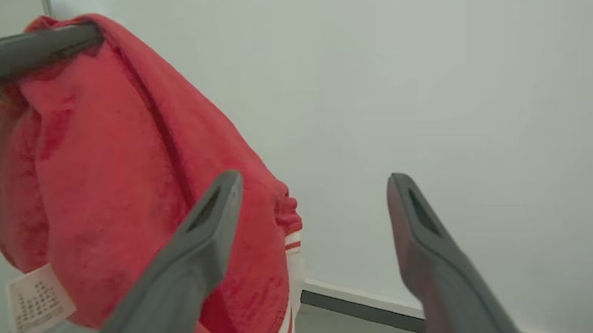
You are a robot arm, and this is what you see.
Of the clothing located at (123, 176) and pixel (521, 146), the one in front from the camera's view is the clothing located at (123, 176).
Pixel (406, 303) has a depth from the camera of 0.741 m.
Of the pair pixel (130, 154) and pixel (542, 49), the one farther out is pixel (542, 49).
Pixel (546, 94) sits 0.510 m from the camera.
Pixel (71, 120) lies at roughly 0.174 m from the camera.
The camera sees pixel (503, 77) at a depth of 0.530 m.
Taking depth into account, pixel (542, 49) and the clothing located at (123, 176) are 0.559 m apart.
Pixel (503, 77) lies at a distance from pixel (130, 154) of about 0.539 m.
